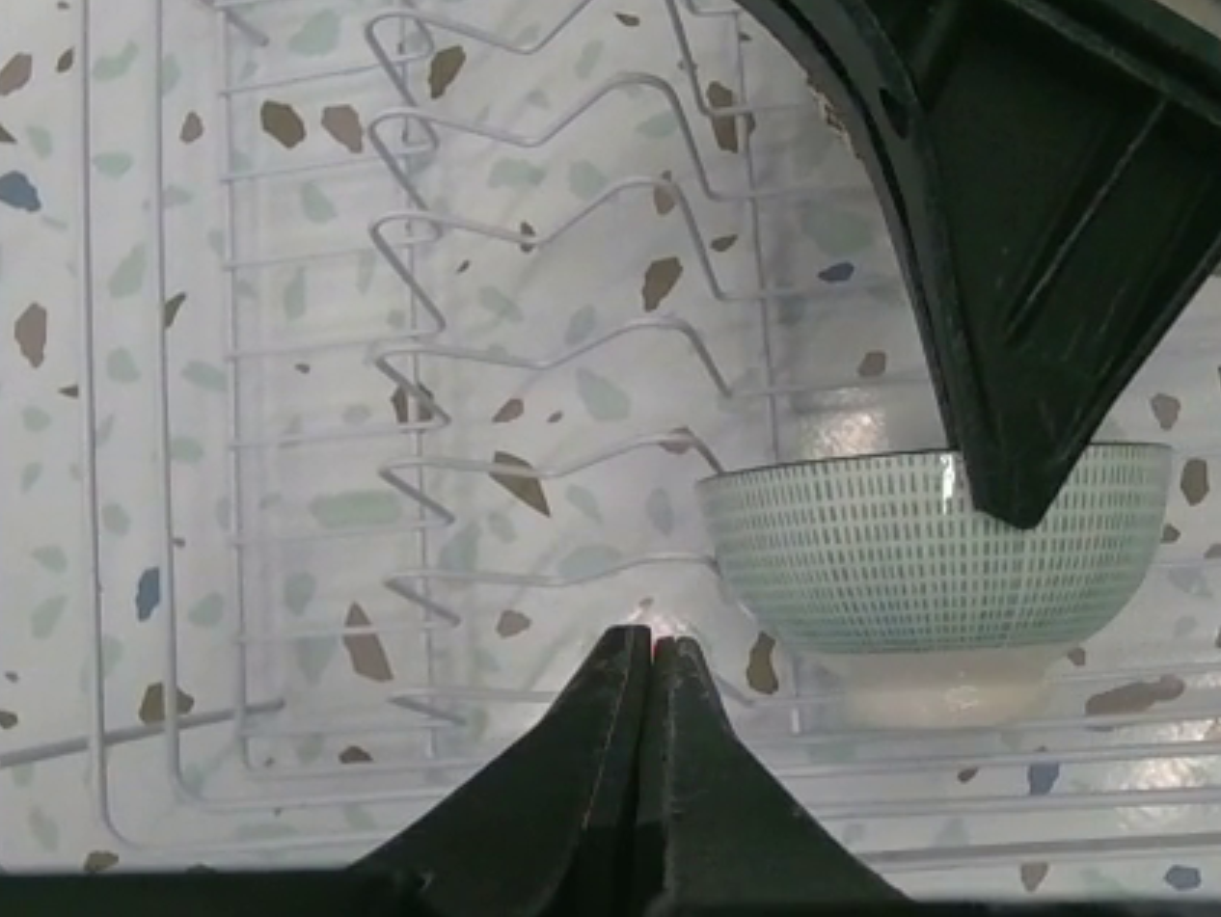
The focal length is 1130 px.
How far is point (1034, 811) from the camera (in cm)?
33.5
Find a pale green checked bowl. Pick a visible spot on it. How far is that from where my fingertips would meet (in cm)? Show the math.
Where the fingertips would meet: at (653, 655), depth ≈ 14.8 cm
Pale green checked bowl: at (875, 553), depth ≈ 22.5 cm
Ahead = object depth − fingertip depth = 22.5 − 14.8 = 7.7 cm
Right of the fingertips ≈ 4.0 cm
Down from the fingertips ≈ -0.8 cm
Total distance = √(ahead² + right² + down²) = √(7.7² + 4.0² + (-0.8)²) = 8.7 cm
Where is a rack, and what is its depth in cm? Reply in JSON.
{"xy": [481, 177], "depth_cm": 37.8}
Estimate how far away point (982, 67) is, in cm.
19.6
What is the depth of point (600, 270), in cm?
36.9
